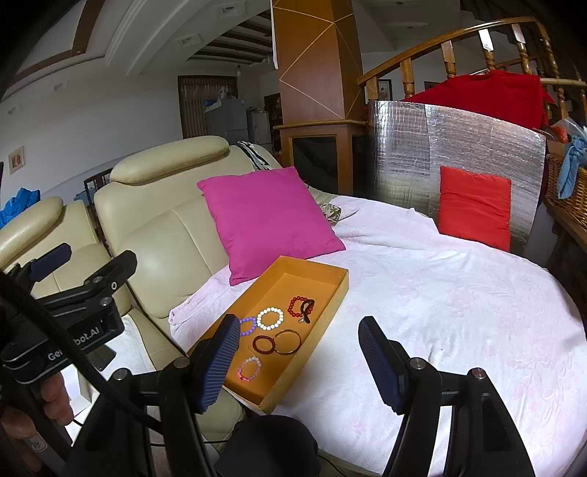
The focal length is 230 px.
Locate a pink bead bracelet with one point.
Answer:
(250, 368)

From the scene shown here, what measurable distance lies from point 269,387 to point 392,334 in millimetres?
268

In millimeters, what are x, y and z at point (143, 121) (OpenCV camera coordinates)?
(-2709, -2424, 2750)

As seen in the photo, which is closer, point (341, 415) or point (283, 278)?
point (341, 415)

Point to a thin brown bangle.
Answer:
(288, 341)

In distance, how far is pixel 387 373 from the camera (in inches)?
3.38

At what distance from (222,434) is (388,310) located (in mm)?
454

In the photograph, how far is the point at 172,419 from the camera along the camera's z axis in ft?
0.176

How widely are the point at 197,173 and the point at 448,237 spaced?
997 millimetres

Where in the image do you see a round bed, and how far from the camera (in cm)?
[459, 294], 48.2 cm

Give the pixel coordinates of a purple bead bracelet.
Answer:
[248, 326]

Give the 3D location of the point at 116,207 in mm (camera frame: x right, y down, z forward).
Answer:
(-598, -169, 558)

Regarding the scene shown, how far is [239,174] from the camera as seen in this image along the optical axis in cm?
91.9

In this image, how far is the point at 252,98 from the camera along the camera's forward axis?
4481 mm

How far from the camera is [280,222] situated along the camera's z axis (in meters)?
0.673

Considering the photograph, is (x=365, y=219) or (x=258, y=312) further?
(x=365, y=219)

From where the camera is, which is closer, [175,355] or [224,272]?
[175,355]

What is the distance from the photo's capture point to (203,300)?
0.593 metres

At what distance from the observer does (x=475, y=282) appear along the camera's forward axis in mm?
506

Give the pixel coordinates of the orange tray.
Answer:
(330, 294)

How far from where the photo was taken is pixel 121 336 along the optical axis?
457mm

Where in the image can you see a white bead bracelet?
(270,318)

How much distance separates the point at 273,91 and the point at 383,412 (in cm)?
605.5
